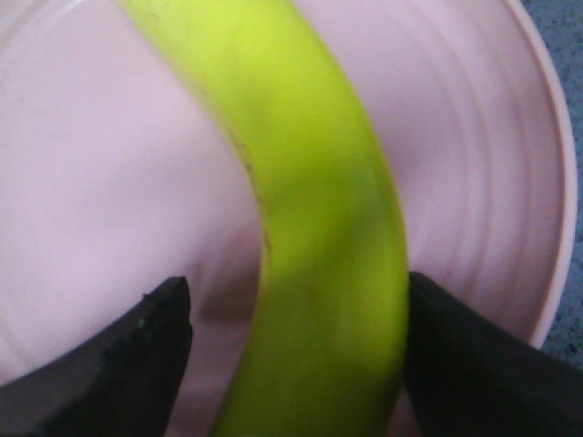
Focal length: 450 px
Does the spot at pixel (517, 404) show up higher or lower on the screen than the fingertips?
Lower.

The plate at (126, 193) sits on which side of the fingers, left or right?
Left.

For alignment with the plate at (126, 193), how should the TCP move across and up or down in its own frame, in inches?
2.0 inches to the left, then 1.0 inches up.

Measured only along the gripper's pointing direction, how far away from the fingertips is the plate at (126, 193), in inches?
1.4 inches.

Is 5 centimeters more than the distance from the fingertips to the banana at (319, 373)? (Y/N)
Y.

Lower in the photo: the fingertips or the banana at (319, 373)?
The banana at (319, 373).

